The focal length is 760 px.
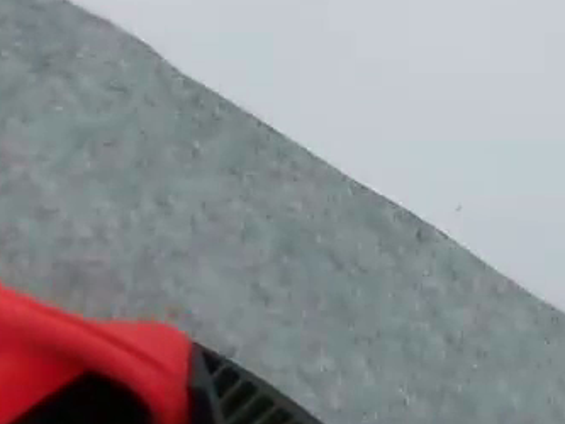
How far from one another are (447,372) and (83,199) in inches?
8.59

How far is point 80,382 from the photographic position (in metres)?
0.120

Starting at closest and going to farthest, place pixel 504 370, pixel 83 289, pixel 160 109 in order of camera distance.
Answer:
pixel 83 289
pixel 160 109
pixel 504 370

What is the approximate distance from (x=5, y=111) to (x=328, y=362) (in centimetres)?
18.6

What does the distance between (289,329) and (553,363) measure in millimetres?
213

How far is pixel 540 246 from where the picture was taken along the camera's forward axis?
49.3 centimetres

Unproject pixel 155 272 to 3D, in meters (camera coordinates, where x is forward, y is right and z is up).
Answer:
(0.325, -0.055, -0.026)

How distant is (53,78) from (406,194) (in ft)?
0.734

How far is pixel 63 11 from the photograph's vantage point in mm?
367

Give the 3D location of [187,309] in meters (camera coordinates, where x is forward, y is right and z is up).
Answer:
(0.327, -0.041, -0.042)

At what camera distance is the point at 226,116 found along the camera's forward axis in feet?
1.322

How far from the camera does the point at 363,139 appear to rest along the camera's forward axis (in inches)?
17.31

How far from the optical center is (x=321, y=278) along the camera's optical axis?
1.276 feet

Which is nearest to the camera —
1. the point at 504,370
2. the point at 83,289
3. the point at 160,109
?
the point at 83,289

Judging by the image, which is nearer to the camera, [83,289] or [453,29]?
[83,289]

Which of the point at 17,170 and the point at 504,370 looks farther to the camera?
the point at 504,370

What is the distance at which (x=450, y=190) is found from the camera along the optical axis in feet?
1.519

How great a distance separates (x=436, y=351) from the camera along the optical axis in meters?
0.420

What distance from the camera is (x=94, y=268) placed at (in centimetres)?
30.7

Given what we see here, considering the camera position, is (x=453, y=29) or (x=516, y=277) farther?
(x=516, y=277)

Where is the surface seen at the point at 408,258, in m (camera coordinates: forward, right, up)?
(0.443, 0.072, -0.027)

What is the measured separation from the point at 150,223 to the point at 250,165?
7.8 cm

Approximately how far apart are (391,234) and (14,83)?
0.224 meters
